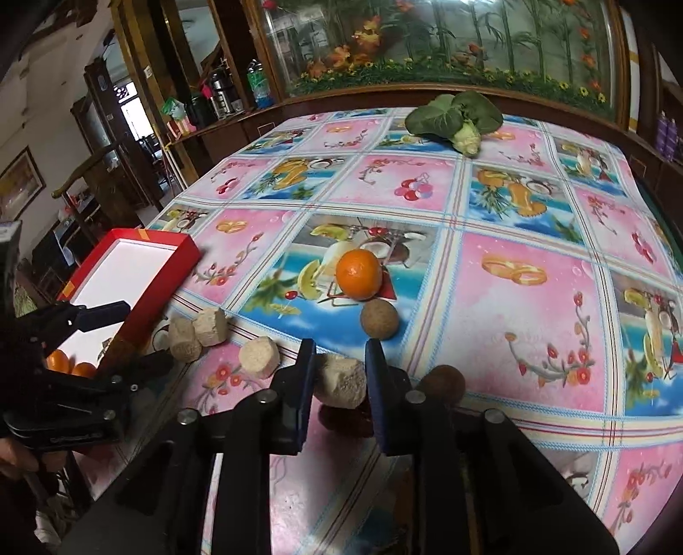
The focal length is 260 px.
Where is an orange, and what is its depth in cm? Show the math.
Position in the image: (359, 268)
Edge pixels: (359, 249), (359, 300)
Apparent span = 300 − 249 = 51 px
Real span ≈ 3.2 cm
Depth = focal length × real span ÷ apparent span = 260 × 3.2 ÷ 51 = 16.3 cm
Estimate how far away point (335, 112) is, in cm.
50.1
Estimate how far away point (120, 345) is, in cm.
16.6
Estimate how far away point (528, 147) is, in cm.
28.2
